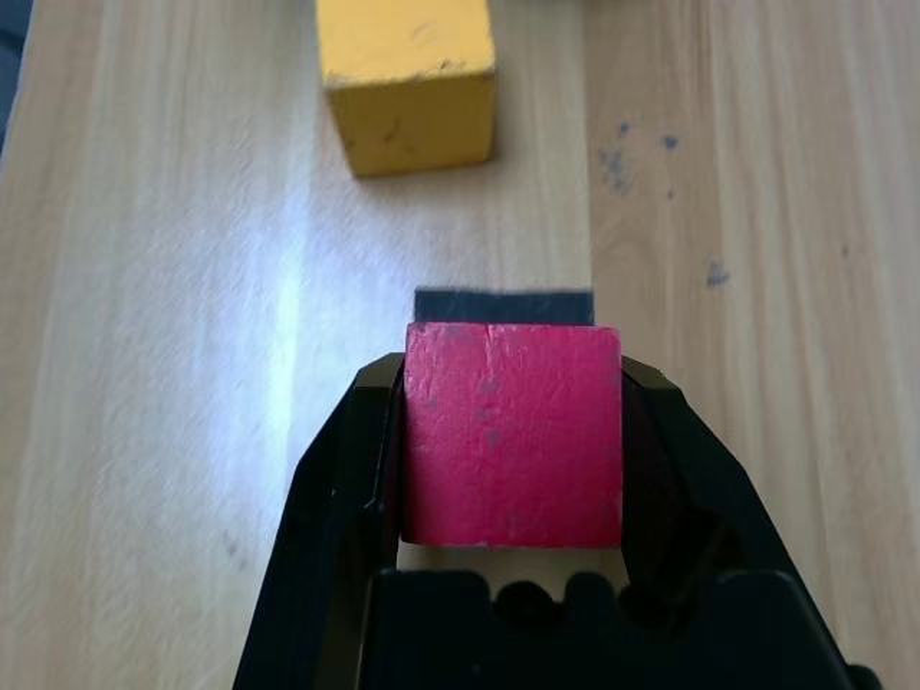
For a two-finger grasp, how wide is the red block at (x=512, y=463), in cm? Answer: Close to 3.9 centimetres.
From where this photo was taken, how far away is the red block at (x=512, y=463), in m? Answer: 0.103 metres, roughly.
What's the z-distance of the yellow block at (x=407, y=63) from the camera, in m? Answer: 0.133 metres, roughly.
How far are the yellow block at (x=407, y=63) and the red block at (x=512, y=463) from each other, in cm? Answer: Roughly 9.6 centimetres in a straight line.
